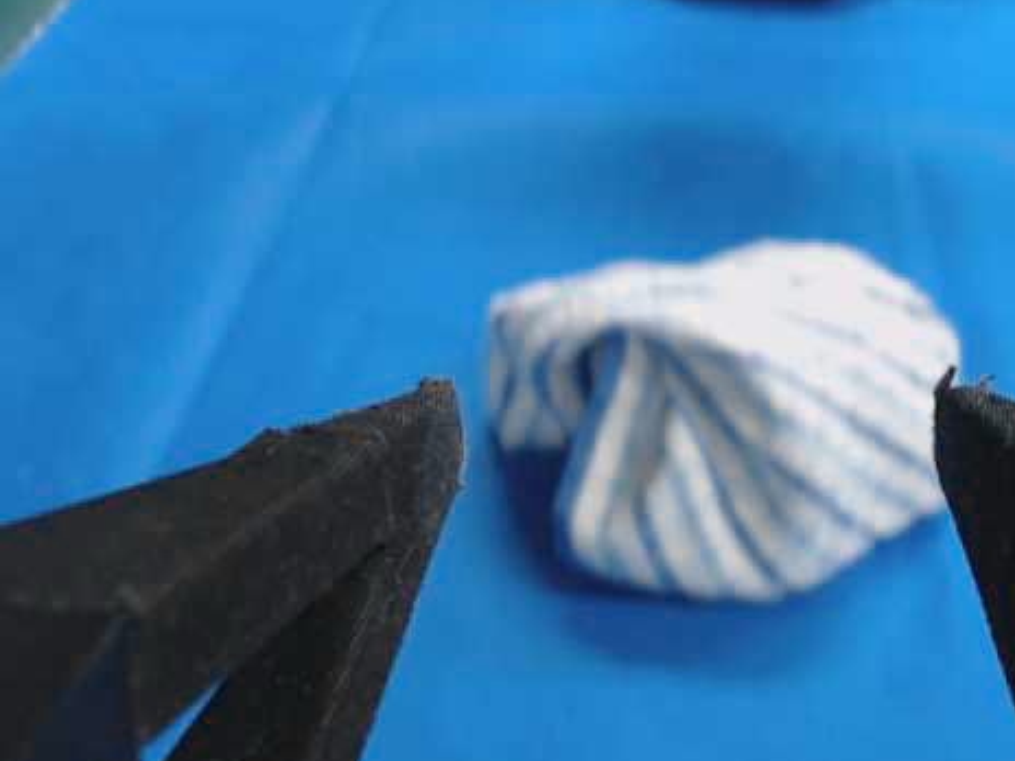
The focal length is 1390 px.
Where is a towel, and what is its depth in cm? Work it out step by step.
Pixel: (736, 401)
Endpoints: (724, 254), (724, 598)
Span in pixels = 598 - 254 = 344 px
Physical span ≈ 10.8 cm
Depth = focal length * physical span / span in pixels = 1390 * 10.8 / 344 = 43.6 cm
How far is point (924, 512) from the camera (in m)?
0.452
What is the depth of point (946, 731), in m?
0.396
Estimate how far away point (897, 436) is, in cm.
43.3
